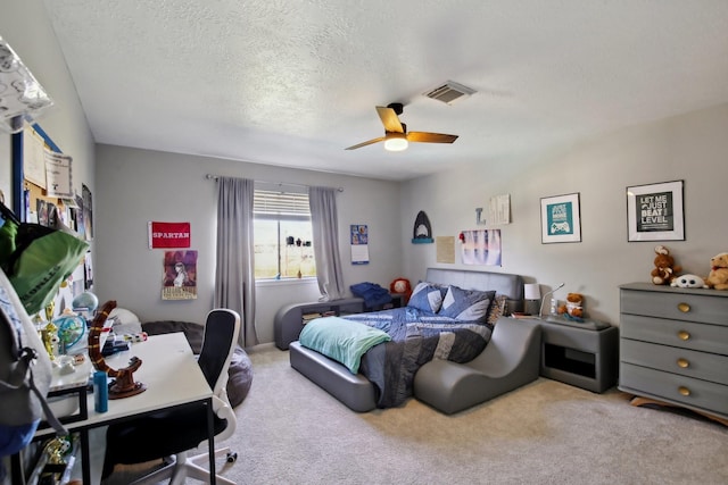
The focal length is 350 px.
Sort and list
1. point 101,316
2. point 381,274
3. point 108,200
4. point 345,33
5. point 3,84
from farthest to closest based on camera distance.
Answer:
point 381,274, point 108,200, point 345,33, point 101,316, point 3,84

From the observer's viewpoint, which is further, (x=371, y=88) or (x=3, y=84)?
(x=371, y=88)

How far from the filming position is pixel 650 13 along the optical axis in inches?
65.5

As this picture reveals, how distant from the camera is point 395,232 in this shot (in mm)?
5824

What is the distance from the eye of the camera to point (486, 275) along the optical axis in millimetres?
4340

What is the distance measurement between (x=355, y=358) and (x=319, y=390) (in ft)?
2.04

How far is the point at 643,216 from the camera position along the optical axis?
3170 millimetres

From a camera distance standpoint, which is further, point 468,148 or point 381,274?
point 381,274

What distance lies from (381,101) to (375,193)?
2960 mm

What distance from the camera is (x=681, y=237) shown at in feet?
9.70

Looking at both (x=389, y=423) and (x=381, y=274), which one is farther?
(x=381, y=274)

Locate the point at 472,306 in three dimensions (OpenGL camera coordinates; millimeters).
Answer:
(1228, -720, -3965)

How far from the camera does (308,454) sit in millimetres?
2250

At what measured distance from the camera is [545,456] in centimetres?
220

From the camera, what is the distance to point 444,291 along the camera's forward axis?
451cm

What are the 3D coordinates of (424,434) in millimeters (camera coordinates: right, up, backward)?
(428, -1351, -2465)

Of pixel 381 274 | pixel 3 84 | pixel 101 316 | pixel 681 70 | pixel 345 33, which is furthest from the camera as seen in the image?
pixel 381 274

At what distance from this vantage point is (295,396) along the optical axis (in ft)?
10.2

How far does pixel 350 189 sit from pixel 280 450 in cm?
375

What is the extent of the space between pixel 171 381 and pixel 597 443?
264 centimetres

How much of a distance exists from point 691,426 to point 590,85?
8.32ft

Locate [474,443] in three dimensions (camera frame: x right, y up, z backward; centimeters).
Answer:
(74, -134, -234)

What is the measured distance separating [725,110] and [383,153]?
2940 millimetres
